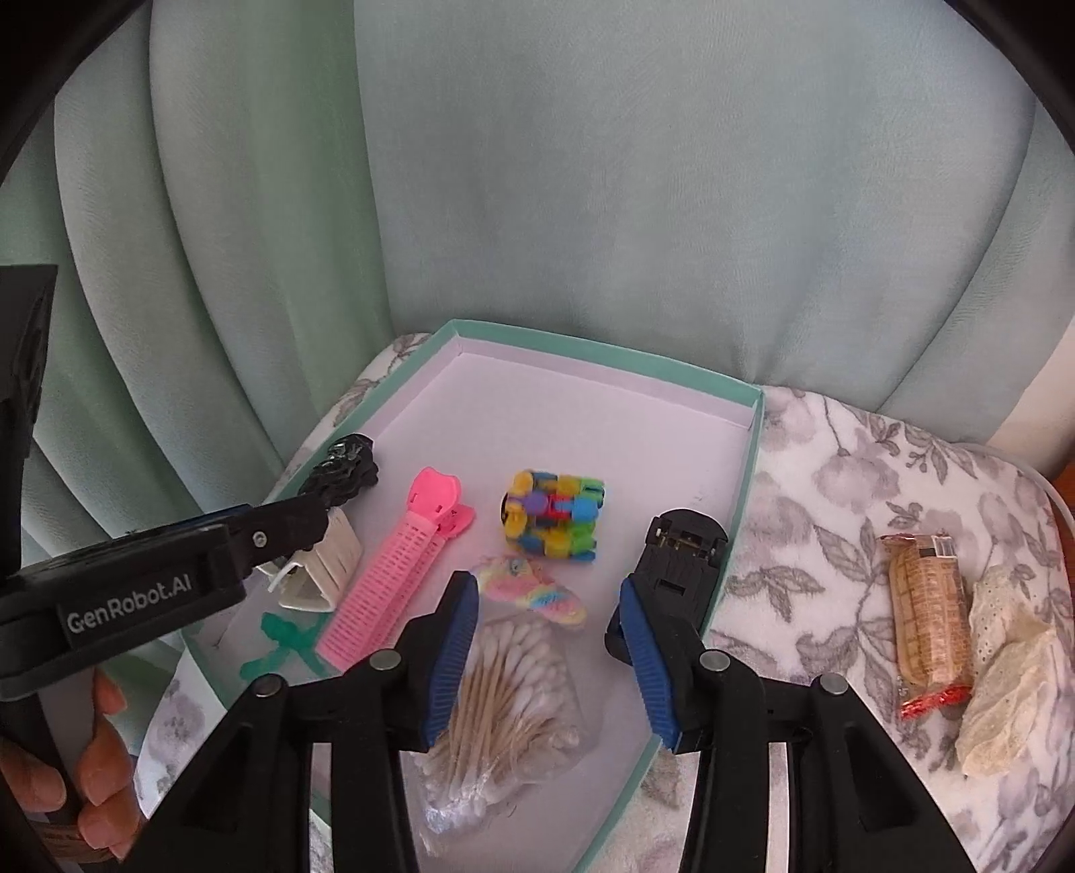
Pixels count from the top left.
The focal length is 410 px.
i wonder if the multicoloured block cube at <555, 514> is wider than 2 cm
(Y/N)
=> Y
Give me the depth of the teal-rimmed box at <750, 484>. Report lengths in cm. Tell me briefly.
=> The depth of the teal-rimmed box at <750, 484> is 17.6 cm.
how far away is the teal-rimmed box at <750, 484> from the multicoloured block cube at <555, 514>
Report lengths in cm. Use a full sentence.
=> As the crow flies, the multicoloured block cube at <555, 514> to the teal-rimmed box at <750, 484> is 9.2 cm.
